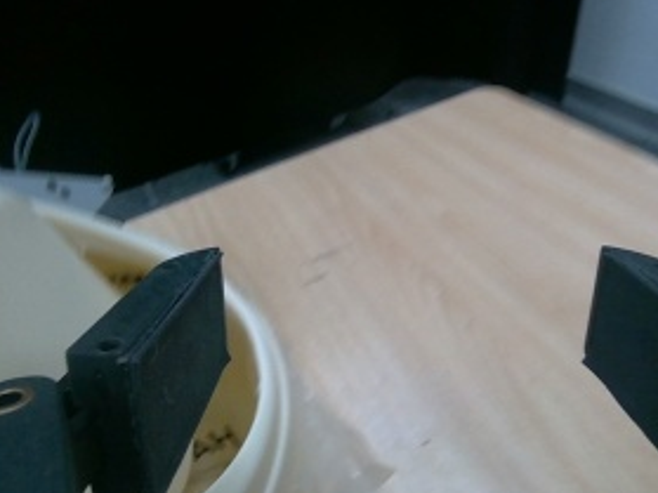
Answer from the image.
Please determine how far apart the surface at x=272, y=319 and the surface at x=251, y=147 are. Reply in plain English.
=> Around 111.3cm.
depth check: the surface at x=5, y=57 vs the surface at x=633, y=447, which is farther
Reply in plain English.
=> The surface at x=5, y=57 is farther.
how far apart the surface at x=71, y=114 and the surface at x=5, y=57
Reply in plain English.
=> Roughly 15.7cm in a straight line.
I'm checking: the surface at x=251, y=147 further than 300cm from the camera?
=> No
